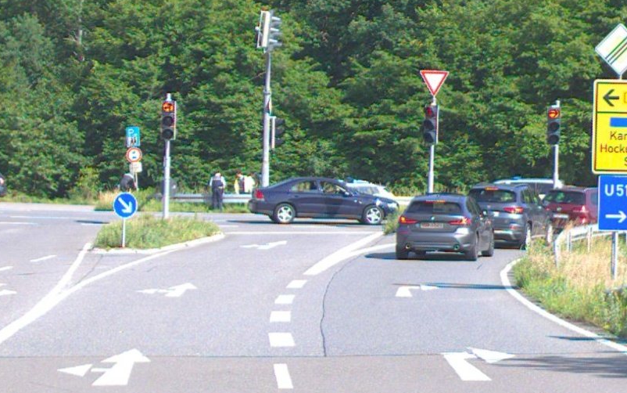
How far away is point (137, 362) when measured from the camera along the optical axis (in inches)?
983

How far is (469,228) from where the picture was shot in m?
58.5

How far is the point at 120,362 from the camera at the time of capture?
82.2ft

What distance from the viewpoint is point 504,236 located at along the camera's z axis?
2323 inches
